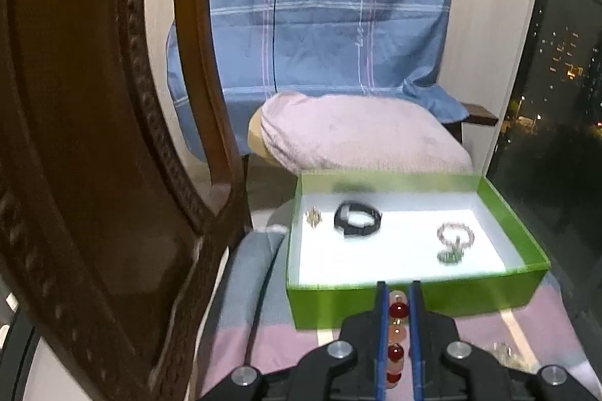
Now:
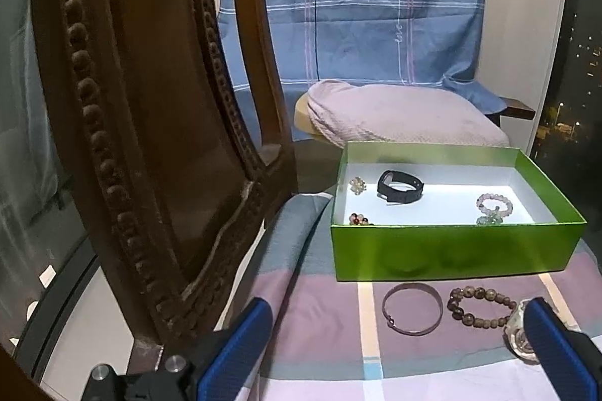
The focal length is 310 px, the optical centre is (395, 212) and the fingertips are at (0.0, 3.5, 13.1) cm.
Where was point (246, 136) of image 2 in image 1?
[191, 190]
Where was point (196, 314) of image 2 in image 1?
[164, 397]
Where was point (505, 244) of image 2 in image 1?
[467, 288]
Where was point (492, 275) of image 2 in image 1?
[455, 315]
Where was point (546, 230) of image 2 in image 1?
[509, 274]
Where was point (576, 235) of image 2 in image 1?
[540, 274]
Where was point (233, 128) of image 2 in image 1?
[175, 185]
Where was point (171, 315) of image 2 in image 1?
out of view
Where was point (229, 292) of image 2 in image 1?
[192, 360]
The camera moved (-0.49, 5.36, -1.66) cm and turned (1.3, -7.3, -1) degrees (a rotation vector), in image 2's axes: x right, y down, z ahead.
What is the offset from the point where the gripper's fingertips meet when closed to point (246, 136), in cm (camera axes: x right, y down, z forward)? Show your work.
Same point in image 1: (191, 190)
Lens distortion: too large to triangulate
Depth by eye ≈ 25.8 cm
Right of the camera ≈ -13.9 cm
Down from the camera ≈ -7.0 cm
Offset = (right, down, depth) − fingertips = (-13.9, -7.0, 25.8) − (0.0, 3.5, 13.1) = (-13.9, -10.5, 12.7) cm
Between the fingers? no
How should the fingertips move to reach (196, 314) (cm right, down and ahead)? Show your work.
Same point in image 1: (164, 397)
Lens distortion: too large to triangulate
Depth by eye ≈ 16.1 cm
Right of the camera ≈ -12.8 cm
Down from the camera ≈ 6.6 cm
Offset = (right, down, depth) − fingertips = (-12.8, 6.6, 16.1) − (0.0, 3.5, 13.1) = (-12.8, 3.1, 3.0) cm
Between the fingers? no
